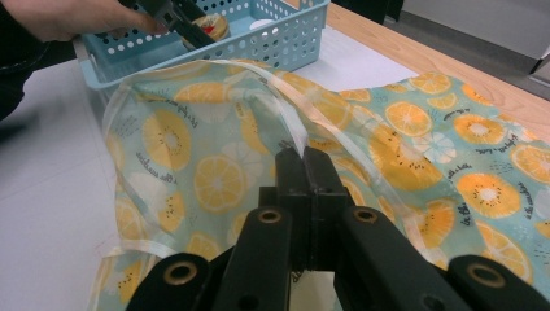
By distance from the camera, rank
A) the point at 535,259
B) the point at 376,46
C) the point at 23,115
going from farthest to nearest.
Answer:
the point at 376,46 → the point at 23,115 → the point at 535,259

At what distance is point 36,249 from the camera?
9.96 inches

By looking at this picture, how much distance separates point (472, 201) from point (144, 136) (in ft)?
0.893

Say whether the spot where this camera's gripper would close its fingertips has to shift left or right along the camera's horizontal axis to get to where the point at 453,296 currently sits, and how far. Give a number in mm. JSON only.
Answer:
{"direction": "right", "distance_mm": 22}

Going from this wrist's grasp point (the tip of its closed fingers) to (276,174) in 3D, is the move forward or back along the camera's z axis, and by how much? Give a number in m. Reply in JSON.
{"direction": "back", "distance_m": 0.018}

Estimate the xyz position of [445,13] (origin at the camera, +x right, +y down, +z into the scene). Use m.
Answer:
(0.932, -0.772, 1.523)

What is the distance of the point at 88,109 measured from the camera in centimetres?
37.6

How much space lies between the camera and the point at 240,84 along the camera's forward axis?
0.542 feet

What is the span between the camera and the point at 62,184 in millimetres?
298

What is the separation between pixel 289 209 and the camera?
8.1cm

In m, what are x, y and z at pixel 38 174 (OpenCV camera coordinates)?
(-0.262, 0.021, 0.310)

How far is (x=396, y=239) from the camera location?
64mm

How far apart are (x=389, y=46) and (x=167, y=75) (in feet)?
1.315

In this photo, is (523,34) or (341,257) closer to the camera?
(341,257)

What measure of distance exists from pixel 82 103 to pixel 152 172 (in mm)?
278

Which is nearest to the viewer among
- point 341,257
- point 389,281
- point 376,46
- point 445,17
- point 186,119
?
point 389,281

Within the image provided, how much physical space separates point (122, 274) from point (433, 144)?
12.03 inches

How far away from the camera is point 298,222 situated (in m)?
0.081

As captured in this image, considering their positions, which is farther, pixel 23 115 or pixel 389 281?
pixel 23 115

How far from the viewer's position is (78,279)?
233 mm

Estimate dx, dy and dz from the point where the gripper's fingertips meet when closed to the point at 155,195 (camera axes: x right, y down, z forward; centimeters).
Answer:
(-9.2, 2.1, 8.3)

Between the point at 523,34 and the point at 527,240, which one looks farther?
the point at 523,34

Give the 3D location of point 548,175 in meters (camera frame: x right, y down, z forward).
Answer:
(0.246, 0.019, 0.252)

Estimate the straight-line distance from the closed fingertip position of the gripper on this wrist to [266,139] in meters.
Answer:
0.048

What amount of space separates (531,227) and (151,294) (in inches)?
11.48

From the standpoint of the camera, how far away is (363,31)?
0.493 meters

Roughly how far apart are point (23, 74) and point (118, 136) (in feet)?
0.820
